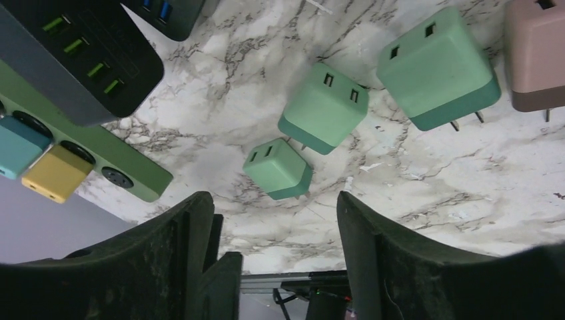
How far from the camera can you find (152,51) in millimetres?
160

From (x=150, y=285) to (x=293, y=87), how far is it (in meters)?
0.148

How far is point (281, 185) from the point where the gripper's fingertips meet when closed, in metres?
0.090

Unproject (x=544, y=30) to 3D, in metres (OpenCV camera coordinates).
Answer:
(0.098, -0.050, 0.108)

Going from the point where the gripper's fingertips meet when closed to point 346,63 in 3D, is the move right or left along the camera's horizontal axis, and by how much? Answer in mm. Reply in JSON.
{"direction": "right", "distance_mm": 42}

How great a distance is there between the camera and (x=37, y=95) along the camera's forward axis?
0.271m

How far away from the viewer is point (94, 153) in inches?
11.45

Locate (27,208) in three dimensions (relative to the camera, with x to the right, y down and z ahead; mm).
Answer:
(-436, 79, 485)

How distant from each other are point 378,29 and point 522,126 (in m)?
0.104

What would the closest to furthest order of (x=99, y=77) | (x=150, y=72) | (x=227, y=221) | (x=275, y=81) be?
(x=99, y=77)
(x=150, y=72)
(x=275, y=81)
(x=227, y=221)

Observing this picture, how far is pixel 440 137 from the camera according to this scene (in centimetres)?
19.0

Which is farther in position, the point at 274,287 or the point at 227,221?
the point at 274,287

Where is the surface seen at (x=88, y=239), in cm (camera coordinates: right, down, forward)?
(-36.0, 14.3, 52.5)

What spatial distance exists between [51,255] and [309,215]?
467 mm

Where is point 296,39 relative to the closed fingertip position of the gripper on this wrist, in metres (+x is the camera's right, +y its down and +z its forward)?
(0.012, -0.089, 0.018)

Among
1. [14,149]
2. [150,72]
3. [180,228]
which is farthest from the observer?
[14,149]

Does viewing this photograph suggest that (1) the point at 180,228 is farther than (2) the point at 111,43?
No

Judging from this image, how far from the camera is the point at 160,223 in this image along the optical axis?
9.9 cm

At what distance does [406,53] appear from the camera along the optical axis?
0.437 feet

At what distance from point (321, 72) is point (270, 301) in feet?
2.129

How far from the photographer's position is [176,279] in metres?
0.098

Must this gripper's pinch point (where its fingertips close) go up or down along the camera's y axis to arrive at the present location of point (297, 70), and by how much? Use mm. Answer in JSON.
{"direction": "up", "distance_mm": 77}

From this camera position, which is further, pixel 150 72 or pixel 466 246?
pixel 466 246

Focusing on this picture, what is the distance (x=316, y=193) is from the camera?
282 millimetres

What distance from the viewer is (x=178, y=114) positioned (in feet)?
0.819

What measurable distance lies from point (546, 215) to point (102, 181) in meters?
0.504

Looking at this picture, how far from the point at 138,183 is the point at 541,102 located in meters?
0.335
